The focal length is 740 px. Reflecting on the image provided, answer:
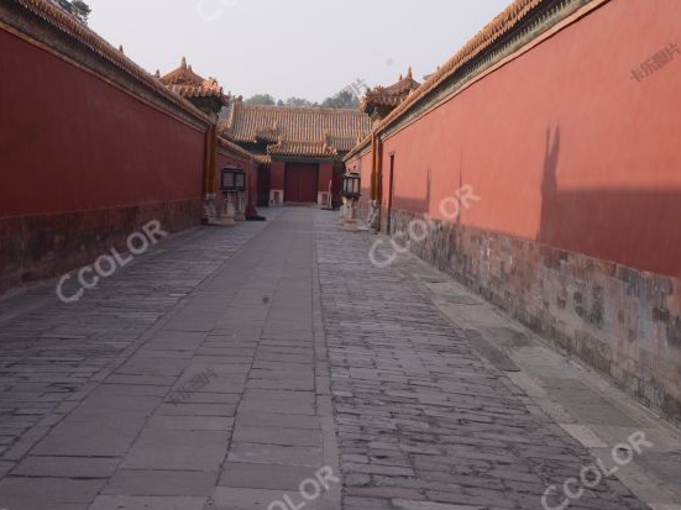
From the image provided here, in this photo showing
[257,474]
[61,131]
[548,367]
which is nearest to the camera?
[257,474]

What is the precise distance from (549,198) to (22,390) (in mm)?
5403

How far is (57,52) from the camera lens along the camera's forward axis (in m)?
10.2

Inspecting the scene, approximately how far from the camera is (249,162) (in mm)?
37623

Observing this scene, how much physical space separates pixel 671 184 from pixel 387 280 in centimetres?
708

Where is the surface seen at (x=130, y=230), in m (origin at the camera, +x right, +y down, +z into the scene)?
(-4.25, -0.50, 14.73)

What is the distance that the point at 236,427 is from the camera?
437cm

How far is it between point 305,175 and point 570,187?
129ft

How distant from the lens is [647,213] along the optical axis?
18.2ft

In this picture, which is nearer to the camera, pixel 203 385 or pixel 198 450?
pixel 198 450

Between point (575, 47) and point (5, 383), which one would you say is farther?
point (575, 47)

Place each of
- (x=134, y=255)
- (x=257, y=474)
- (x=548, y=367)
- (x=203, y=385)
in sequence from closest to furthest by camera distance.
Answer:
(x=257, y=474)
(x=203, y=385)
(x=548, y=367)
(x=134, y=255)

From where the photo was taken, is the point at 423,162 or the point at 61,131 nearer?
the point at 61,131

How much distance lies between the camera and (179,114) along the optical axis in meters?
19.4

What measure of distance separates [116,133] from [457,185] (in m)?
6.30

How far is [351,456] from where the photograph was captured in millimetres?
4060

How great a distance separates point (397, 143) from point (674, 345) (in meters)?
17.0

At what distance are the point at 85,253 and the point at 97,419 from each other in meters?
7.94

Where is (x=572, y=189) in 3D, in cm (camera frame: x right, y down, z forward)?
(220, -63, 714)

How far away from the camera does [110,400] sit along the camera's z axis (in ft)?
15.7

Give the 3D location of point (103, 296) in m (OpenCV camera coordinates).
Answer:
(-2.97, 0.53, 9.14)

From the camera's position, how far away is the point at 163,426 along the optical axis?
14.2ft

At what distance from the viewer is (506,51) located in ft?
32.3
